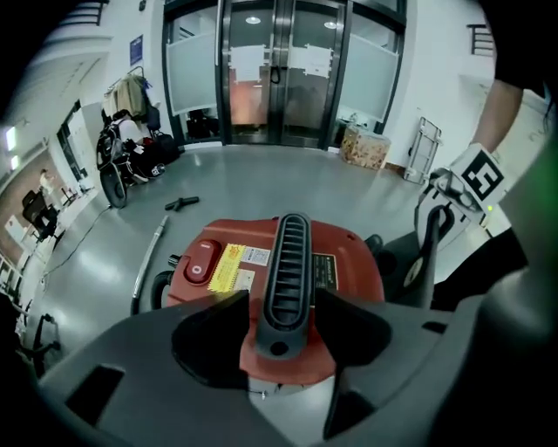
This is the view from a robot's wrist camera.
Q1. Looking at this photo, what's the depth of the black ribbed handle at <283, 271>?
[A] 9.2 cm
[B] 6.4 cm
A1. [A] 9.2 cm

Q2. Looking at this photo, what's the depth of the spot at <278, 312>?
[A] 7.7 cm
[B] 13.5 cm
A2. [A] 7.7 cm

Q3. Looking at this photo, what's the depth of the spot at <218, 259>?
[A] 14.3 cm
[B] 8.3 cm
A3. [A] 14.3 cm

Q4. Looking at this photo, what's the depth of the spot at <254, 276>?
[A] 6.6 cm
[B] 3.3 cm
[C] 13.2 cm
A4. [C] 13.2 cm

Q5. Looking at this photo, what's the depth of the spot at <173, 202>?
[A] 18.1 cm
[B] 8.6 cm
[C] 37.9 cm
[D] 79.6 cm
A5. [D] 79.6 cm

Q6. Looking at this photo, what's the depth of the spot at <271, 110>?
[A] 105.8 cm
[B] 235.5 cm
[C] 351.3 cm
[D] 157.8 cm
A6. [D] 157.8 cm

